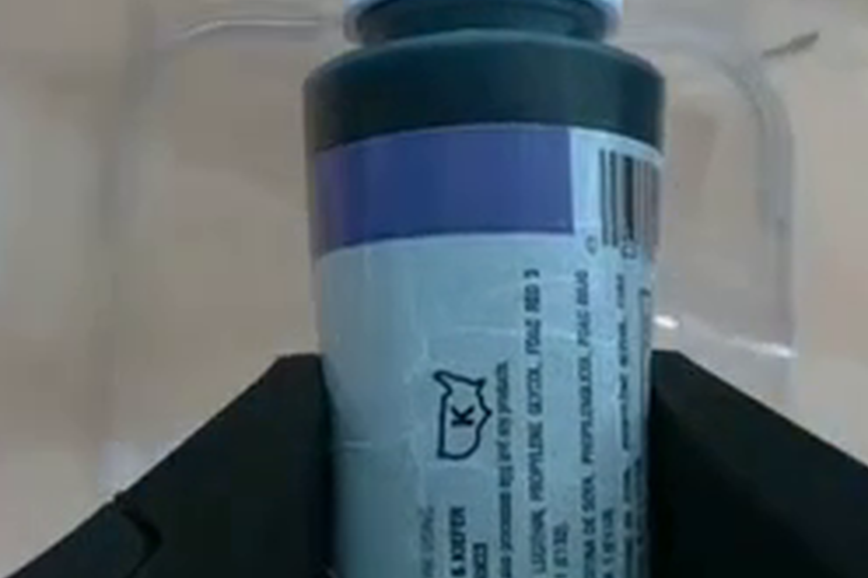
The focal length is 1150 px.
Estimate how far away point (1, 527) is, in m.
0.226
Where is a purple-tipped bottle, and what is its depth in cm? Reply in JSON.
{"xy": [470, 355], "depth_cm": 8.9}
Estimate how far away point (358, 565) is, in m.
0.090
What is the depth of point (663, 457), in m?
0.092
